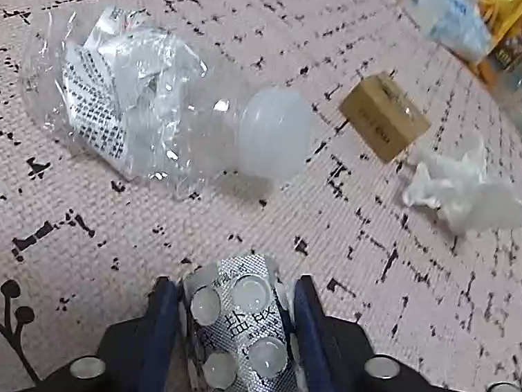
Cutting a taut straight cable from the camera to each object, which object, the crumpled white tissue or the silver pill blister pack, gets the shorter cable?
the silver pill blister pack

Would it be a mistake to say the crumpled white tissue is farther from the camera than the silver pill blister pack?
no

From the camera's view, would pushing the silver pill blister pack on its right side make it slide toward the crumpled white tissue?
no

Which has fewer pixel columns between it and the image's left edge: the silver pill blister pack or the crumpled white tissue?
the silver pill blister pack

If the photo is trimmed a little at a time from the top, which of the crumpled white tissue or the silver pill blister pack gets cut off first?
the crumpled white tissue

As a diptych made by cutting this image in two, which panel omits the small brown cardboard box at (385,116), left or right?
left

